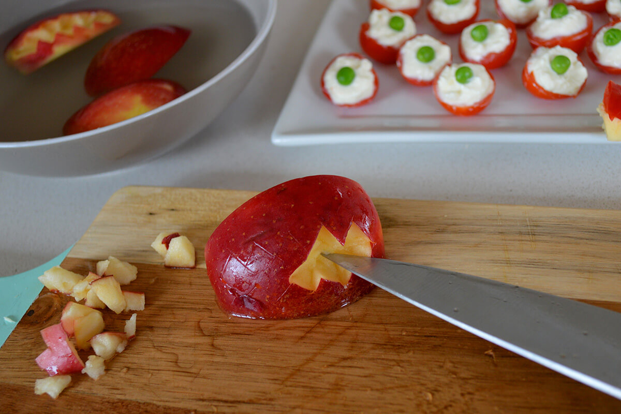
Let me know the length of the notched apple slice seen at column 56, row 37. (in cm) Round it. 6 centimeters.
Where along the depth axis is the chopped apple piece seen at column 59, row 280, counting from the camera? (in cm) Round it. 32 centimeters.
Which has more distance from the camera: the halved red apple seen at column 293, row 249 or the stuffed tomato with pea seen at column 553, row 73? I think the stuffed tomato with pea.
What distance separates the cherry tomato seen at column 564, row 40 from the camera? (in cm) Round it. Its depth is about 38 centimeters.
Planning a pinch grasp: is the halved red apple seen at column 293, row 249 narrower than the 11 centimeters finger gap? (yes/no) yes
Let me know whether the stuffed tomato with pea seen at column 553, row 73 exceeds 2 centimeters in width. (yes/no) yes
